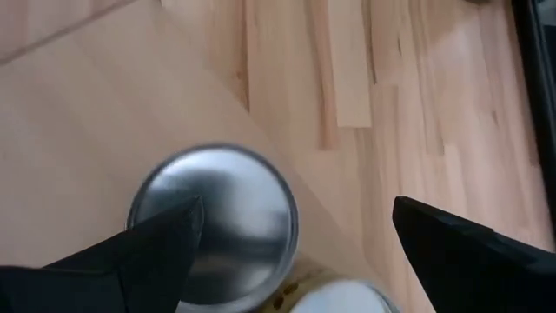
Should you shift left or right to be lined up with the round silver-topped can at pixel (213, 221)?

left

